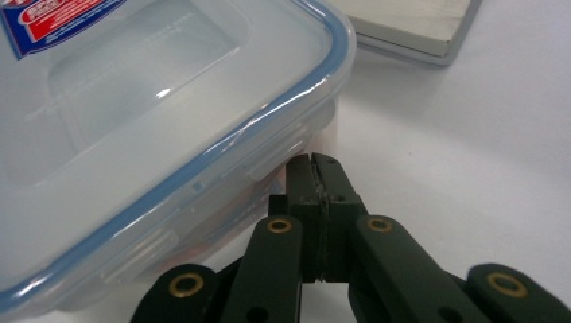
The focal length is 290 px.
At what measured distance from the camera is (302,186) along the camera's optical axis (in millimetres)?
88

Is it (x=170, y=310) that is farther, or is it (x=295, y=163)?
(x=295, y=163)

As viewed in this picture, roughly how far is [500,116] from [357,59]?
0.246 ft

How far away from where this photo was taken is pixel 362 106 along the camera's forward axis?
0.492ft

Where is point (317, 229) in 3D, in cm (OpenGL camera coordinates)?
(0.9, -1.8, -7.9)

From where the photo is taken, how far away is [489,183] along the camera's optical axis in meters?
0.123

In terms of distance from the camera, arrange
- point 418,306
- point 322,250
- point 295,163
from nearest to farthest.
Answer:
point 418,306 < point 322,250 < point 295,163

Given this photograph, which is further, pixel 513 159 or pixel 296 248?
pixel 513 159

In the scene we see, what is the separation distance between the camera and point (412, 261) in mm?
58

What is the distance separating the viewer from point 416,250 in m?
0.061

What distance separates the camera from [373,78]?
0.512 ft

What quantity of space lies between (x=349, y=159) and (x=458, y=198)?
0.160 ft

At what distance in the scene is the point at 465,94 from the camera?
0.468ft

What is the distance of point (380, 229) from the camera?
2.74 inches

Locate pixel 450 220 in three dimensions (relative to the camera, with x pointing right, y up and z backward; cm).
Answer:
(6.8, -2.4, -12.0)

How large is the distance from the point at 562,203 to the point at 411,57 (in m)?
0.093
